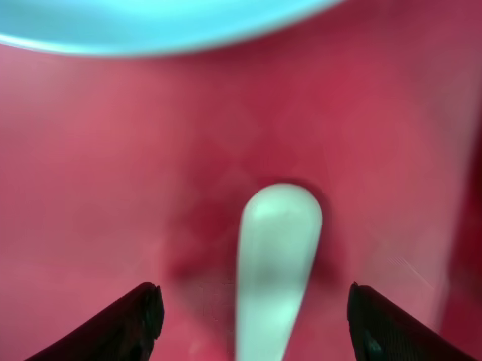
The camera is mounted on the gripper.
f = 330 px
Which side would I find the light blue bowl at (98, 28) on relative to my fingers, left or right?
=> left
